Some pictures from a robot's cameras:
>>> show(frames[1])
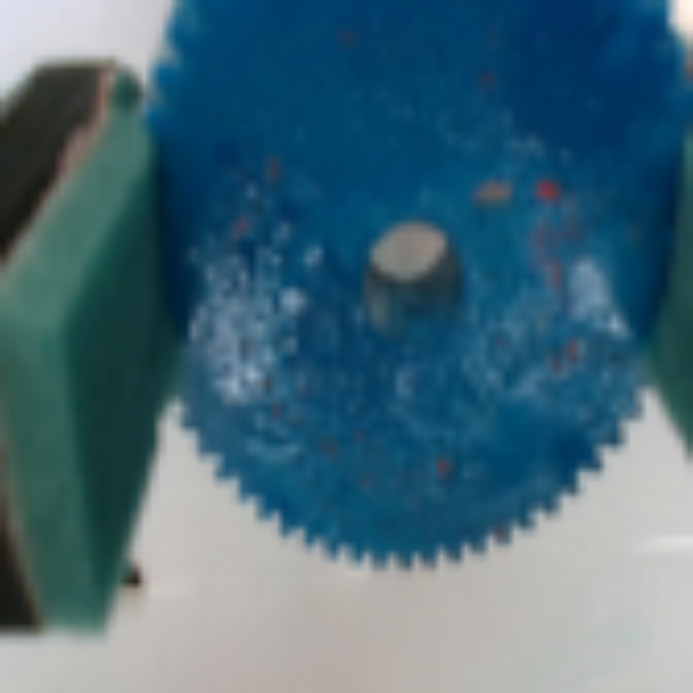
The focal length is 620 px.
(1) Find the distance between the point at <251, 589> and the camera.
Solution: 14.7 in
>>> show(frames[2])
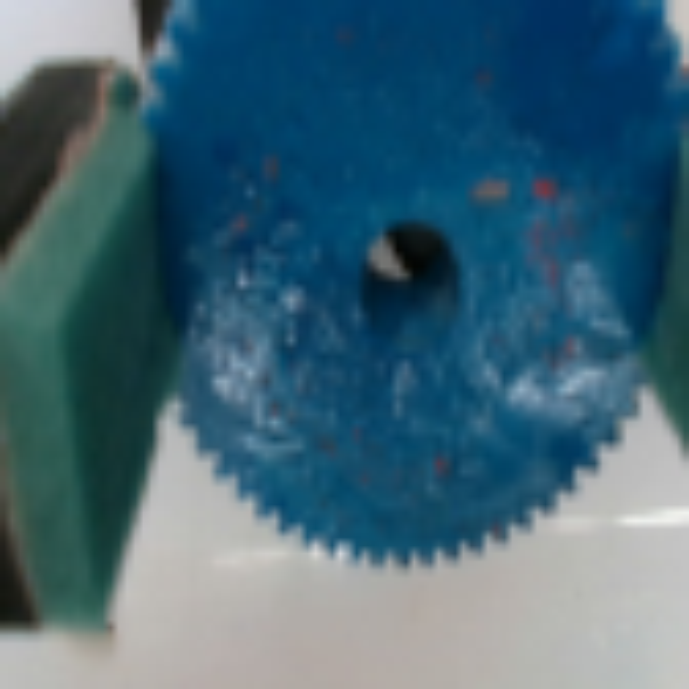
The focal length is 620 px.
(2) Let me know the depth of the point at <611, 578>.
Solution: 15.2 in
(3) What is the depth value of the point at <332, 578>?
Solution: 14.7 in
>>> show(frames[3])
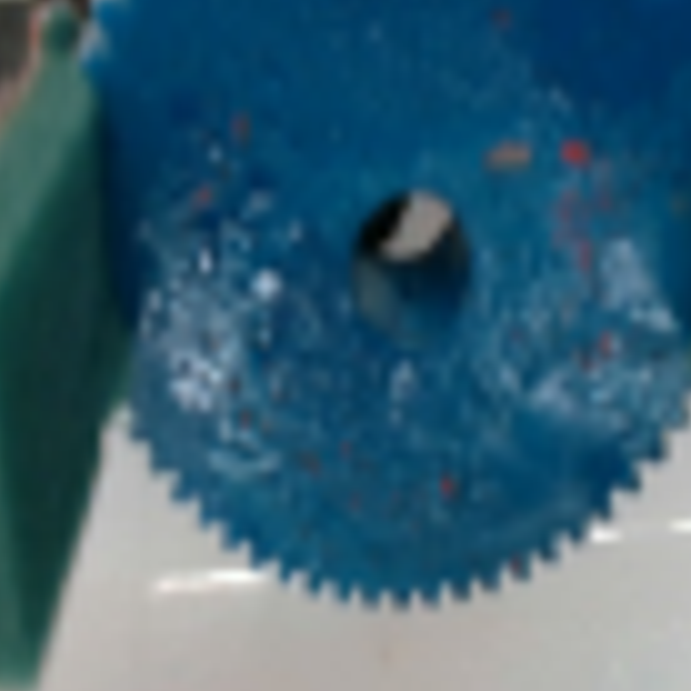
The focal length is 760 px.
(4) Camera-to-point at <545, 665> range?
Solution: 15.0 in
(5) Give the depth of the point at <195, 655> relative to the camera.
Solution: 14.7 in
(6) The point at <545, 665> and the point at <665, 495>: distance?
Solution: 4.4 in
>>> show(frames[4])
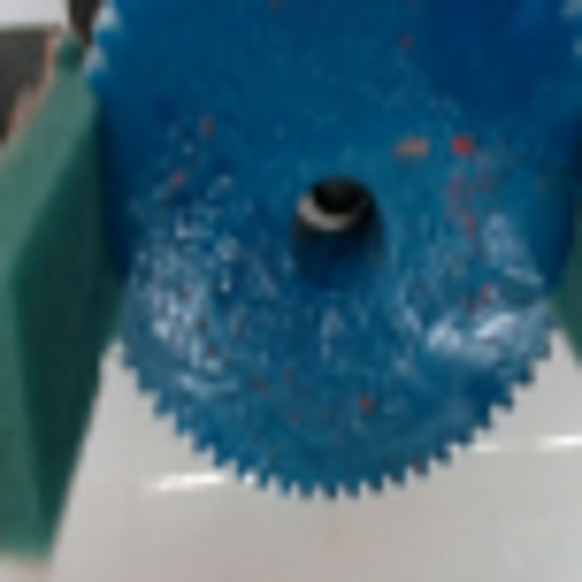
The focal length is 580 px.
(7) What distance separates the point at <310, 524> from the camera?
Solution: 14.7 in
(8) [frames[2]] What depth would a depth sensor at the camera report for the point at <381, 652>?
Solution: 15.3 in
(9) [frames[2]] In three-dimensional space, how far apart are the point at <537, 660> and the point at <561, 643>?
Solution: 0.8 in
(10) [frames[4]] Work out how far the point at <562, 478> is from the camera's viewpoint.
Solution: 14.8 in
